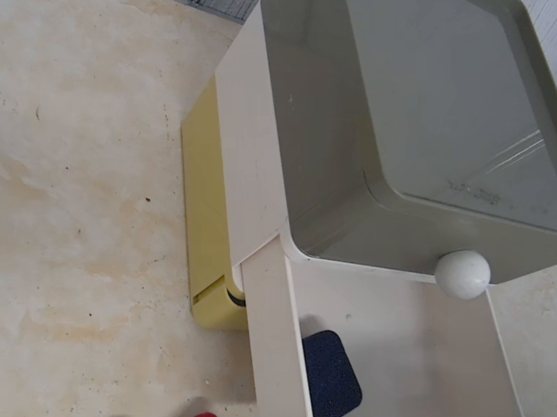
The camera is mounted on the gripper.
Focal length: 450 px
Query: In this picture, how far from the camera is point (x=387, y=37)?
Options: 55 cm | 29 cm
Result: 29 cm
Query: In this picture, how far from the camera is point (x=85, y=349)?
Options: 49 cm | 78 cm | 31 cm
Result: 31 cm
Query: Depth reading at point (x=490, y=225)?
Options: 47 cm | 28 cm
Result: 28 cm
Query: Work out how far point (x=131, y=47) is from the camera's viewpoint.
Options: 12 cm | 23 cm | 46 cm
Result: 46 cm
Query: distance from camera to point (x=27, y=337)?
Options: 15 cm | 56 cm | 29 cm | 7 cm
Result: 29 cm
Query: Under 20 cm from the camera, point (x=135, y=396)?
Options: No | Yes
Result: No
